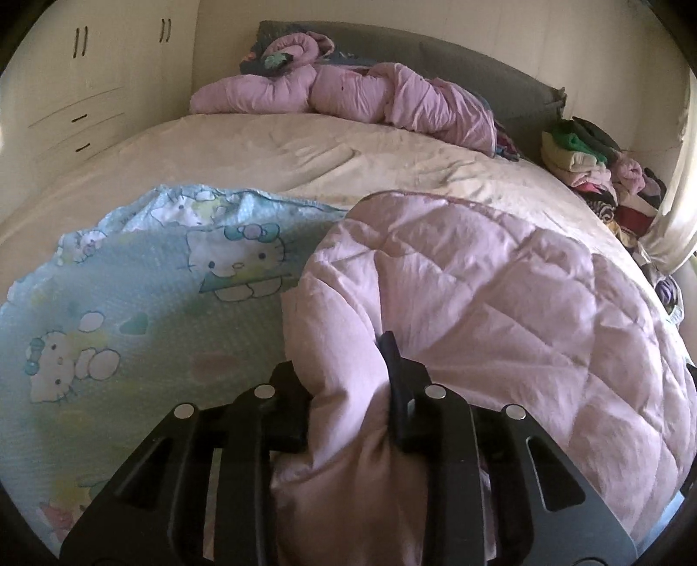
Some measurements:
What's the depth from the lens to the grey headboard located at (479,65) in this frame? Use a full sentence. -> The photo places the grey headboard located at (479,65) at a depth of 44.9 inches.
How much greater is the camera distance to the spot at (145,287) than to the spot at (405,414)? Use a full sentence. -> The depth gap between the spot at (405,414) and the farther spot at (145,287) is 4.7 inches.
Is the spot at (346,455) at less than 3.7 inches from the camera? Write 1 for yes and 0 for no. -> 1
